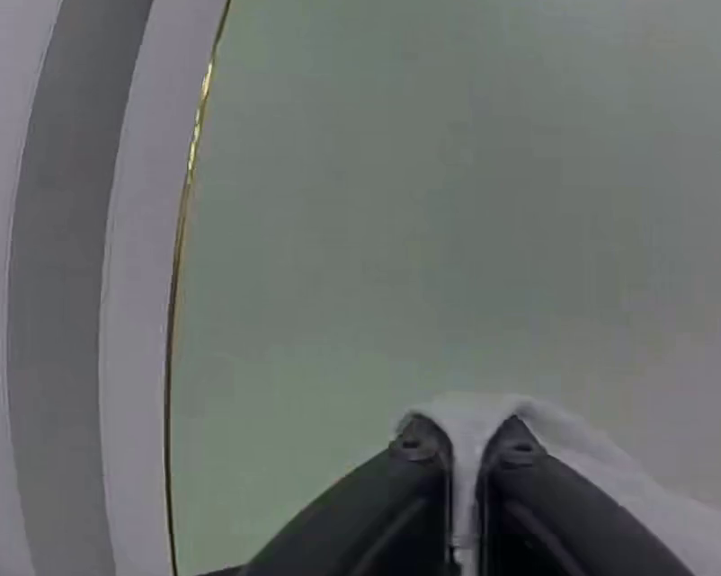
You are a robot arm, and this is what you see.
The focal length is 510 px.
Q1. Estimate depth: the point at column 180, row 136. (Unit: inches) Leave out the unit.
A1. 37.9

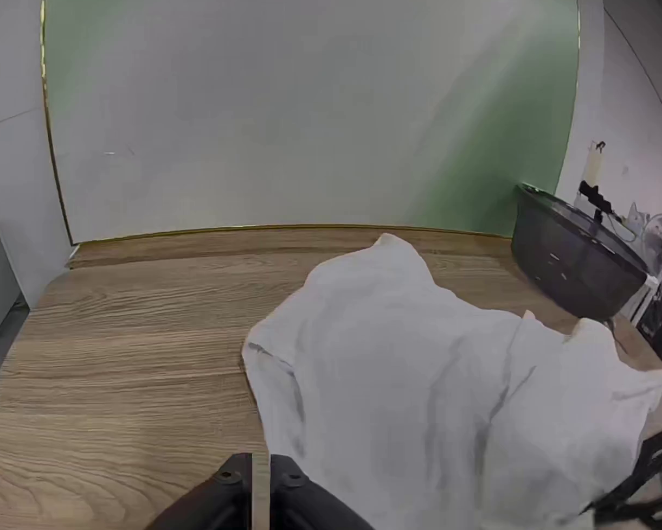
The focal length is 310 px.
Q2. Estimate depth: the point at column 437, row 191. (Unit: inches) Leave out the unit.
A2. 24.4

